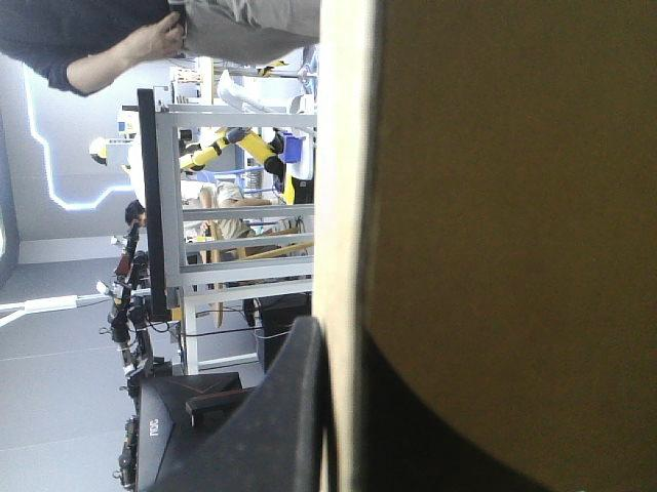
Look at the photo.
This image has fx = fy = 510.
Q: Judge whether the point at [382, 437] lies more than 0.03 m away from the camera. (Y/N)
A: Y
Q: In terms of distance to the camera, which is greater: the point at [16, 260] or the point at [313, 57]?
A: The point at [16, 260] is the farther one.
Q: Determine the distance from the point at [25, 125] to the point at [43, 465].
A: About 3.07 m, straight-line.
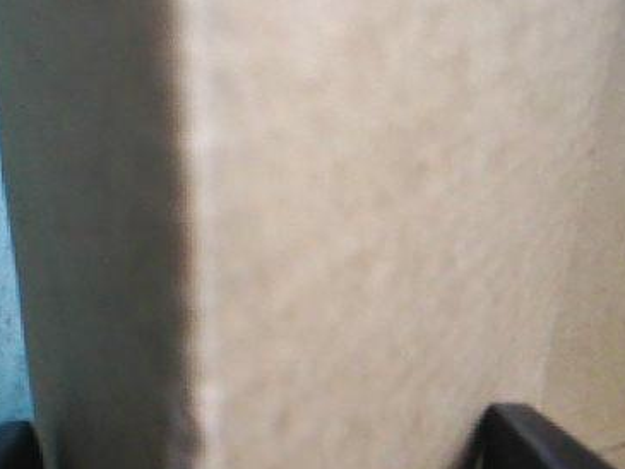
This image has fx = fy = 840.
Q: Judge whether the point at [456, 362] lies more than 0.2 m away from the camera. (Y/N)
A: N
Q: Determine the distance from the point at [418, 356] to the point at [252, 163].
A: About 0.04 m, straight-line.
